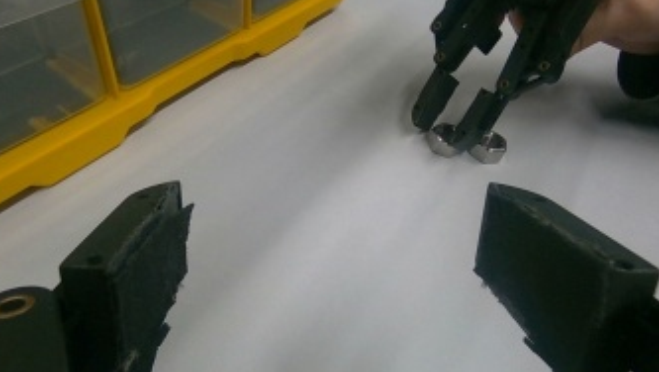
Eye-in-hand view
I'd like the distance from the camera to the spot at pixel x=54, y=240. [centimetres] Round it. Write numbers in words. Twenty-one centimetres.
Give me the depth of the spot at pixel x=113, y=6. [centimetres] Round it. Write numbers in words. Twenty-two centimetres.
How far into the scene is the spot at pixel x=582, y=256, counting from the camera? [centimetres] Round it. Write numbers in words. Seven centimetres.
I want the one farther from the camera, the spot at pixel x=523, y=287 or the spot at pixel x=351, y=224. The spot at pixel x=351, y=224.
